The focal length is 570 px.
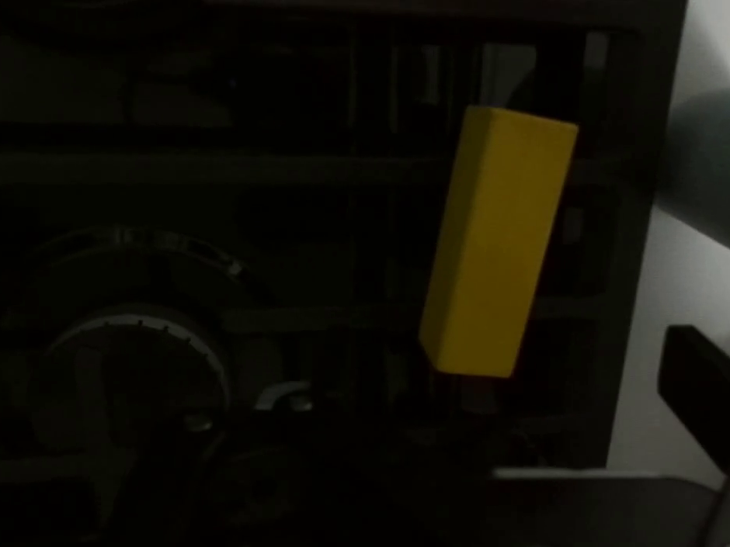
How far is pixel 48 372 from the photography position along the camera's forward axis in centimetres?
22.4

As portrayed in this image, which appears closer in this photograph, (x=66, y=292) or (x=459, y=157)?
(x=459, y=157)

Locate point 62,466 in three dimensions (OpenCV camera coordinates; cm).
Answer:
(-11.3, 7.3, 22.1)

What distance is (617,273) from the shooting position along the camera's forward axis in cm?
20.8

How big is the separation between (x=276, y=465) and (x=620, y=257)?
0.496ft

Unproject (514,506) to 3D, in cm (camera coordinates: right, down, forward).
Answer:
(2.1, 3.3, 8.0)

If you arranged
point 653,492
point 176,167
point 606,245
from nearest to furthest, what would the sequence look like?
point 653,492
point 176,167
point 606,245

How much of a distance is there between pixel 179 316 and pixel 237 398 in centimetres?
4.4

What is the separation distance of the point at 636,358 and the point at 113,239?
24.1 centimetres

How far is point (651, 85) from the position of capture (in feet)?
0.61

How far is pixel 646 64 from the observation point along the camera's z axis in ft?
0.60

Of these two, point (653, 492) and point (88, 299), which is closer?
point (653, 492)

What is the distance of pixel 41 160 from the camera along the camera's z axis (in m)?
0.17

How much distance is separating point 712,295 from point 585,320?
0.310 feet

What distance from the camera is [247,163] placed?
0.17m

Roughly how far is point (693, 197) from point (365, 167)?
12.1 cm

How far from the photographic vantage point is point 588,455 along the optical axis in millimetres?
238

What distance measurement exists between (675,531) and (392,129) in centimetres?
17.6

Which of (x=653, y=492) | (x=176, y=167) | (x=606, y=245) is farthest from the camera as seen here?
(x=606, y=245)

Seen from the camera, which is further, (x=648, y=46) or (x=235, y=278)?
(x=235, y=278)

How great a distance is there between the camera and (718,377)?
0.13m

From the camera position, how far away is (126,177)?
169 millimetres

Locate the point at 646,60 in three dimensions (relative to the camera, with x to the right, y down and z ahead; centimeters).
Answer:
(9.2, -7.0, 18.2)
